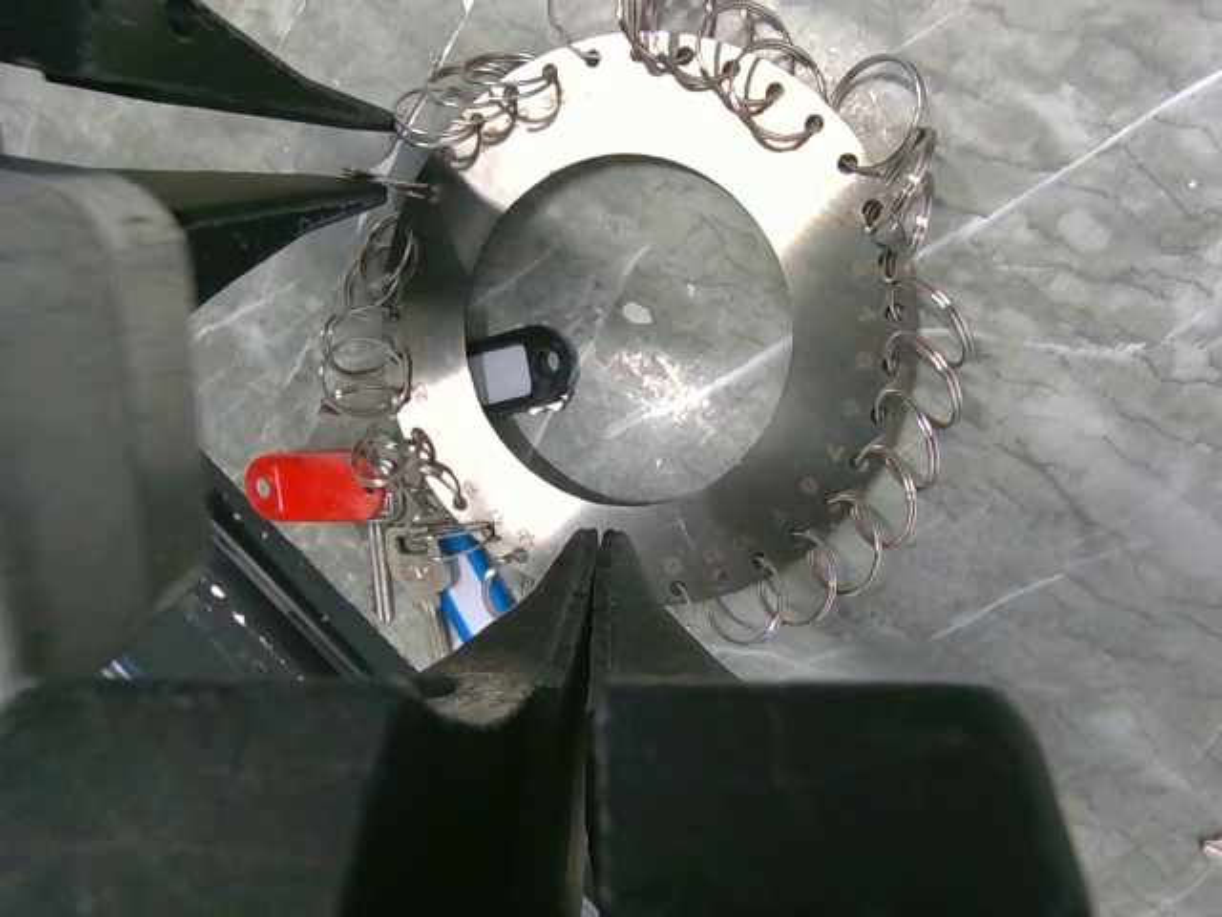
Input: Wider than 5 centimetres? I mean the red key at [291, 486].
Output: No.
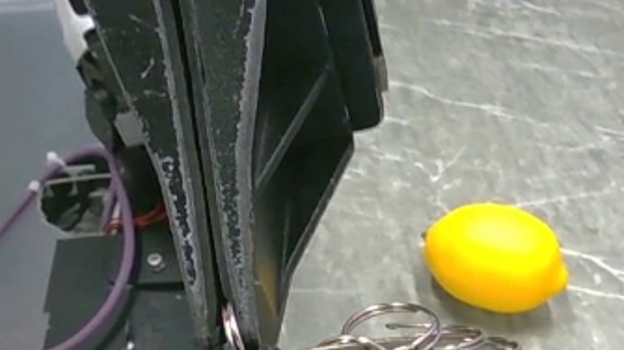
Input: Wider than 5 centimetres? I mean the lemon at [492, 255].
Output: Yes.
